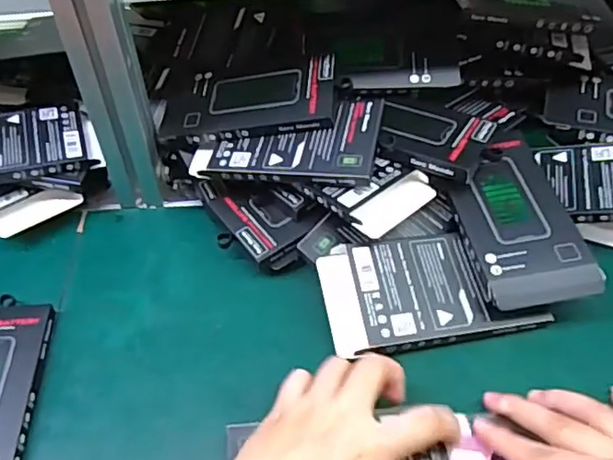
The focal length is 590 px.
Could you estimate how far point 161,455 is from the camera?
15.25 inches

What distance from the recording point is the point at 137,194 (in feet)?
1.703

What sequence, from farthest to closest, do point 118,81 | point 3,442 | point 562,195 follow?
point 562,195, point 118,81, point 3,442

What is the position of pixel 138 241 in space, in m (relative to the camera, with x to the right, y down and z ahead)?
(-0.147, 0.010, 0.503)

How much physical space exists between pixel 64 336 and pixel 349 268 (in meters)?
0.221

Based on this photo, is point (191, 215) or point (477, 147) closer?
point (477, 147)

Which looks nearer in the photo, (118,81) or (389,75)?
(118,81)

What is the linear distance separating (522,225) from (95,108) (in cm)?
33.4

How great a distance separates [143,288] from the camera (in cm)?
47.0

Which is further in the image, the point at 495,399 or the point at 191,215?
the point at 191,215

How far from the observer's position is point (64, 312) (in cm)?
45.1

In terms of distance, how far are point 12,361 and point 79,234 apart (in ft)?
0.432

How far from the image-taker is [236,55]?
1.734 ft

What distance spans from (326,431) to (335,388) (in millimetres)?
29

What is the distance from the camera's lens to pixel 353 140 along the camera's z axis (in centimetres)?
45.1

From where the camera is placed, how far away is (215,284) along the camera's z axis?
1.547 ft

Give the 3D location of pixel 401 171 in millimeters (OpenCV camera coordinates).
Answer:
(73, -47, 466)

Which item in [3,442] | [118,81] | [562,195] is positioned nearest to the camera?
[3,442]

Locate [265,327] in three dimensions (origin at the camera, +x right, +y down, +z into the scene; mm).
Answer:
(-31, 73, 450)

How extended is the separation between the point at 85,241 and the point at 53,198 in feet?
0.151

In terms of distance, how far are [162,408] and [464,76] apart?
382mm

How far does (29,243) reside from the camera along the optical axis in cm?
49.3

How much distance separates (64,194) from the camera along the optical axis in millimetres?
498
